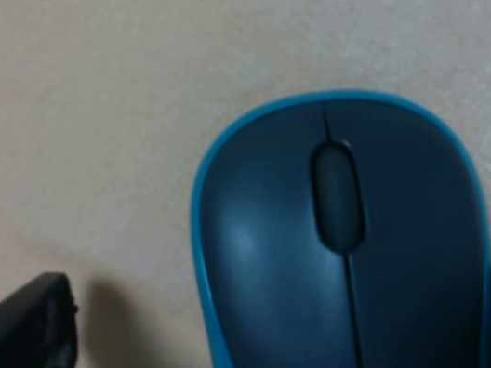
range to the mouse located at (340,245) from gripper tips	1.1 in
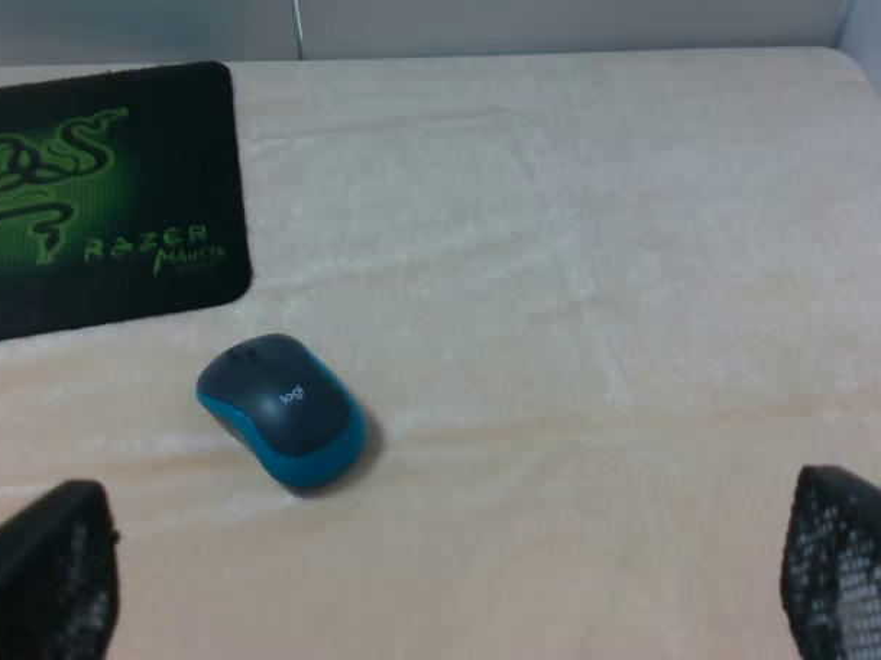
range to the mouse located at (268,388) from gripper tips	11.5 in
